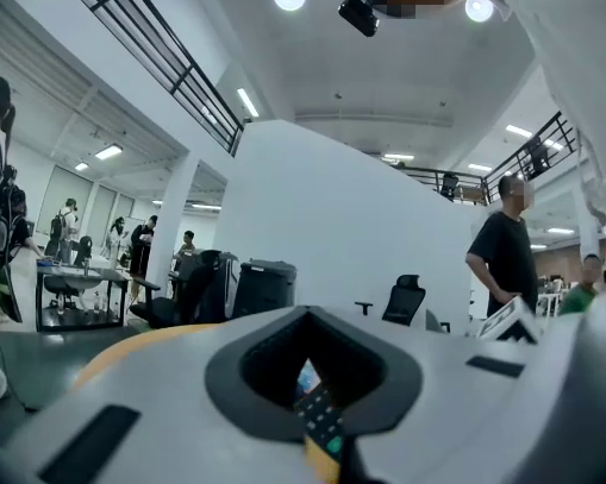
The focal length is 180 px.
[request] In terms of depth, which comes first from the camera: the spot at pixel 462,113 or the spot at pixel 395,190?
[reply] Going with the spot at pixel 395,190.
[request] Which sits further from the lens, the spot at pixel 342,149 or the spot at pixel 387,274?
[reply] It's the spot at pixel 342,149.
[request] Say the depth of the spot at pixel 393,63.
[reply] Estimated at 9.3 feet.
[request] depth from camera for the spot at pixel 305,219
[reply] About 8.3 feet.
